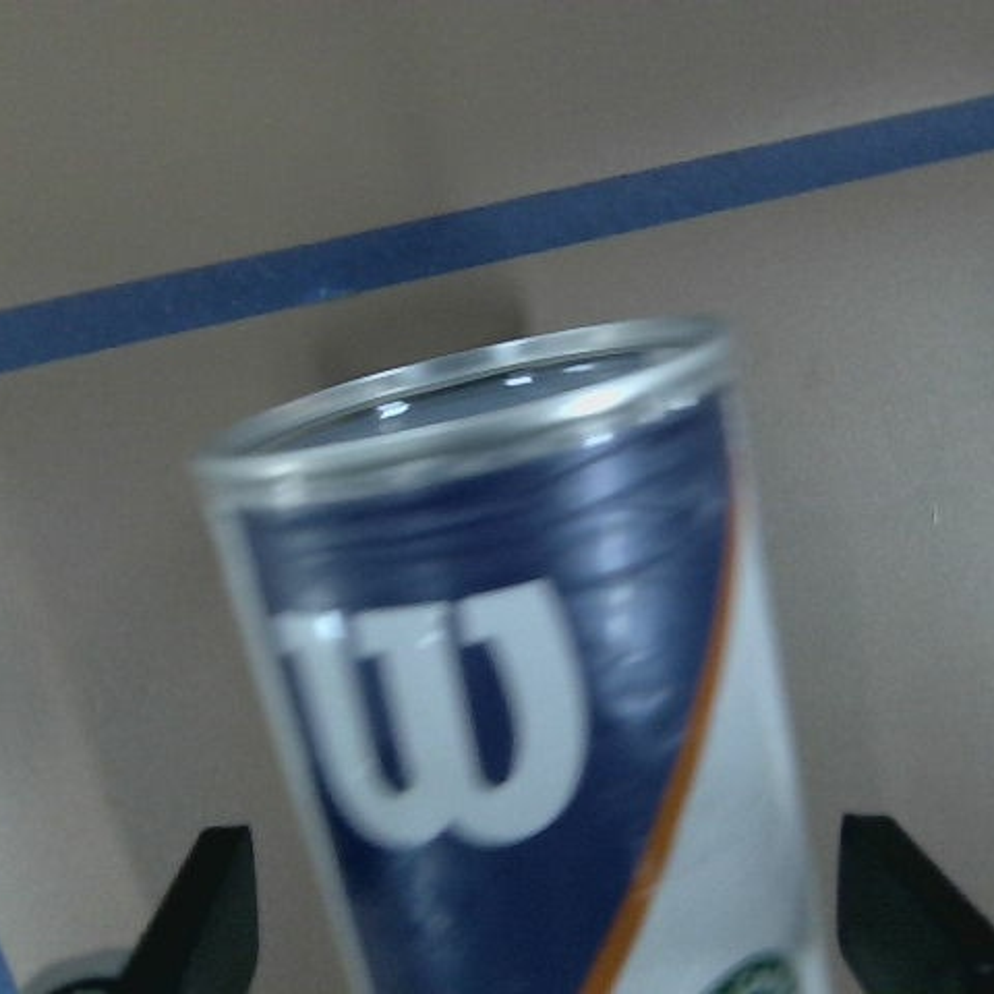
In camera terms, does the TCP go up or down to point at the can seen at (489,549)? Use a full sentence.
Per the wrist feed, pointing the jaws at the can needs a move up.
